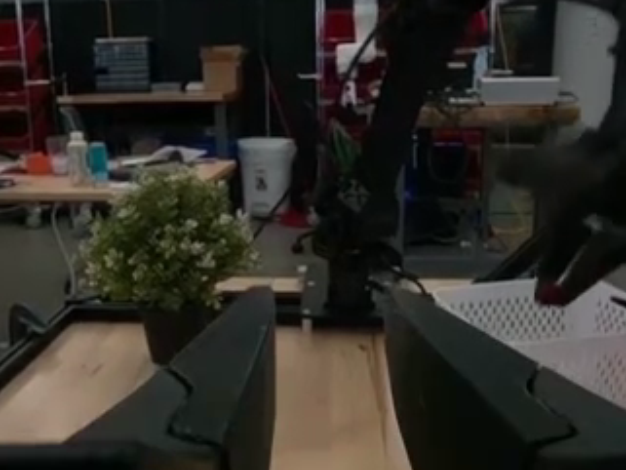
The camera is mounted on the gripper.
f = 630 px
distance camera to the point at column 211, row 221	64.1 cm
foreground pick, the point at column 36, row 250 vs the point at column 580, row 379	the point at column 580, row 379
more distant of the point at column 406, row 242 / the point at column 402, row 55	the point at column 406, row 242
